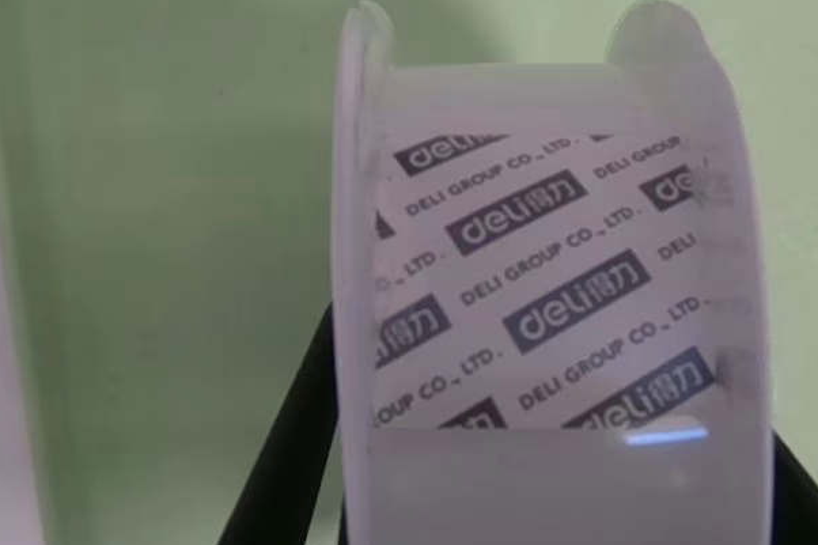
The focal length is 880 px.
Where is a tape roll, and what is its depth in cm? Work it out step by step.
Location: (559, 416)
Edge pixels: (338, 410), (770, 397)
Apparent span = √((770 - 338)² + (410 - 397)²) = 432 px
Actual span ≈ 3.7 cm
Depth = focal length · actual span / apparent span = 880 · 3.7 / 432 = 7.5 cm
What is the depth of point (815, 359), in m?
0.18
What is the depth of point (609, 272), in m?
0.08
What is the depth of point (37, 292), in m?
0.17
